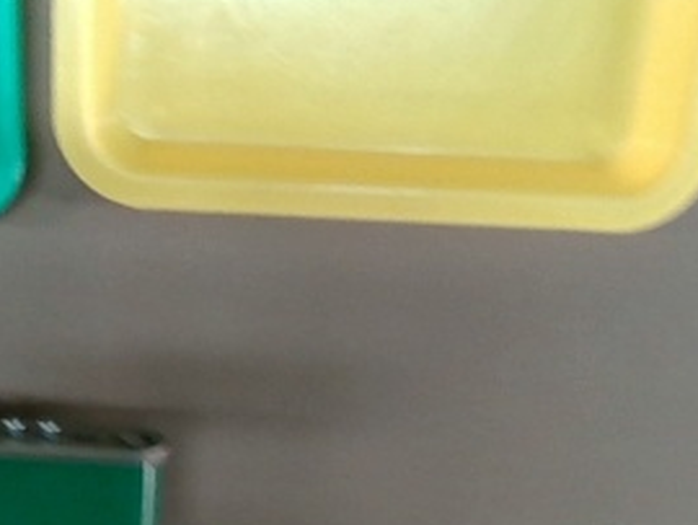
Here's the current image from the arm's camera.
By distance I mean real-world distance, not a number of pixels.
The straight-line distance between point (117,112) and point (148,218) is 4.7 centimeters.
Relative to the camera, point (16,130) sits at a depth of 39.3 centimeters.
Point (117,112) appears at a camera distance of 41.4 centimeters.
